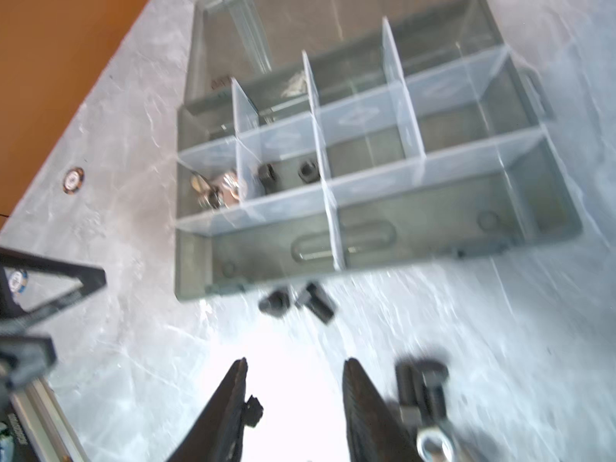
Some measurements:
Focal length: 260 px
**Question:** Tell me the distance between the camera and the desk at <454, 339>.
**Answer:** 8.2 inches

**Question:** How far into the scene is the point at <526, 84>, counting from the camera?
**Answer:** 7.4 inches

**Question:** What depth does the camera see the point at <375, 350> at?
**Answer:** 8.7 inches

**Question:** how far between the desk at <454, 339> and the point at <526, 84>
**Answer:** 7.1 inches

